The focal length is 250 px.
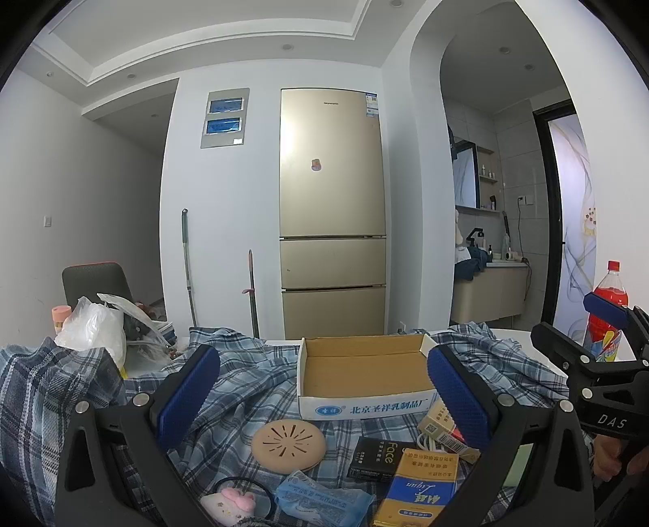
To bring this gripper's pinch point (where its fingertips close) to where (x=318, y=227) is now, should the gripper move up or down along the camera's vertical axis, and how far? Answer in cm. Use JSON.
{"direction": "up", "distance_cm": 25.7}

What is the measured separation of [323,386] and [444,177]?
141.8 centimetres

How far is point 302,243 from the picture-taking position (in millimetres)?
1181

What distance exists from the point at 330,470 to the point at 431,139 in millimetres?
1614

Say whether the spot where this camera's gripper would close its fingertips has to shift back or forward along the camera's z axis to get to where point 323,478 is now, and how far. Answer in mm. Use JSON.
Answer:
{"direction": "forward", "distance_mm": 55}

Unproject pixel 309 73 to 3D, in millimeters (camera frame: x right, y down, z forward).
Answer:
(-121, -1588, 1509)

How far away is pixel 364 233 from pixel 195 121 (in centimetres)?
152.7

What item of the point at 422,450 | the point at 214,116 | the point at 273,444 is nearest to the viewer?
the point at 422,450

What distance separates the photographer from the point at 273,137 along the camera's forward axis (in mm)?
1556

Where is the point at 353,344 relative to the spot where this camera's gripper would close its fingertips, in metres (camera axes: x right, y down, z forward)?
(0.054, 0.099, 0.324)

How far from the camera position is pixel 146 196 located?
285.8cm

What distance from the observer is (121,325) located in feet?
1.01

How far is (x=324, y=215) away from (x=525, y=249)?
71.33 inches

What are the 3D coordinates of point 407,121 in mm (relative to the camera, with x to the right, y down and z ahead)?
(541, -996, 1350)

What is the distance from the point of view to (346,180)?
3.815 ft

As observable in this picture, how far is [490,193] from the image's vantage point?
181.3 cm

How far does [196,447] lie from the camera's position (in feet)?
0.63

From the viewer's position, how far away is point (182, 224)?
1543 millimetres

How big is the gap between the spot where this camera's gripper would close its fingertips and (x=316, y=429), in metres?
0.18

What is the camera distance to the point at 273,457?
0.20m

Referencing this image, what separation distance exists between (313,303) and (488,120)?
2438mm

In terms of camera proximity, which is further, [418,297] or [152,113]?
[152,113]

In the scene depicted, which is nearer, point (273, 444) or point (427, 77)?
point (273, 444)

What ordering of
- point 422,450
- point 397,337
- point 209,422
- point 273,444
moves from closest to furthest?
point 422,450, point 273,444, point 209,422, point 397,337

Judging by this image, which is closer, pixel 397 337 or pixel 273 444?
pixel 273 444

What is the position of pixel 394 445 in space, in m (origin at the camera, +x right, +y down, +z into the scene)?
(0.072, 0.177, 0.205)

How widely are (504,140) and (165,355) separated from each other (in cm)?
281.3
